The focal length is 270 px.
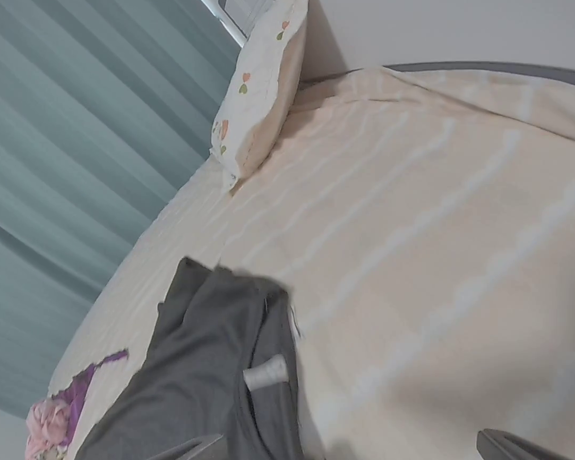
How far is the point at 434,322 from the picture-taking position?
142 millimetres

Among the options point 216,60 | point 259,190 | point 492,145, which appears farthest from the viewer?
point 216,60

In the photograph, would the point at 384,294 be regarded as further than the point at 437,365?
Yes

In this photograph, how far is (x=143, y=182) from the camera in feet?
4.775

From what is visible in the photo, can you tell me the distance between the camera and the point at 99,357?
62.1 centimetres

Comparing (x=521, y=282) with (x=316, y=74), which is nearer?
(x=521, y=282)

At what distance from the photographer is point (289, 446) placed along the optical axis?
136 mm

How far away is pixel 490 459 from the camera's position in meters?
0.051

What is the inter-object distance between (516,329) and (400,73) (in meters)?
0.424

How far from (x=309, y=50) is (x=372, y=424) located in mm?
781

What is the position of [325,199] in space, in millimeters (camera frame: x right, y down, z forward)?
(43, -36, 326)

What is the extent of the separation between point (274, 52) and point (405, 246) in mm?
484

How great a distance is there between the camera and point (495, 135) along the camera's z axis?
212 mm

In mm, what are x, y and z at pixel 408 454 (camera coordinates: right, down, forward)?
(59, 113, 100)

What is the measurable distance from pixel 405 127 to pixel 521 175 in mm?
173

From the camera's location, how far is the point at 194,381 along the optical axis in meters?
0.256

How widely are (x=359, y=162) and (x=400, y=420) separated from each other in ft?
0.945

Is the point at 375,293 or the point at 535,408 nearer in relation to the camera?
the point at 535,408

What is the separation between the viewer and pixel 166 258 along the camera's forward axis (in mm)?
632

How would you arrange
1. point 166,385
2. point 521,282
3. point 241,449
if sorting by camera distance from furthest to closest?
point 166,385 → point 241,449 → point 521,282

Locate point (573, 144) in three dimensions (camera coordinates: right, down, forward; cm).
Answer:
(21.3, -8.5, 14.6)

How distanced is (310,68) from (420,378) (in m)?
0.817

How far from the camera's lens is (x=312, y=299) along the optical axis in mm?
227
